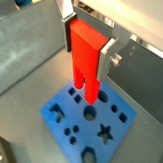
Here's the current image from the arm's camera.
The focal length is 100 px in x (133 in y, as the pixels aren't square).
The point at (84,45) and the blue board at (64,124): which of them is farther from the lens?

The blue board at (64,124).

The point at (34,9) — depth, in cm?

Approx. 47.7 cm.

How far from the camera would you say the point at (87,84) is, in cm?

Approx. 15.6 cm.

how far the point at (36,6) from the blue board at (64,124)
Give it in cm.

Approx. 42.9 cm.

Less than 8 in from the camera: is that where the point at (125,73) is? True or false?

False.

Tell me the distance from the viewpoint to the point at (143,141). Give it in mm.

Approx. 344 mm.

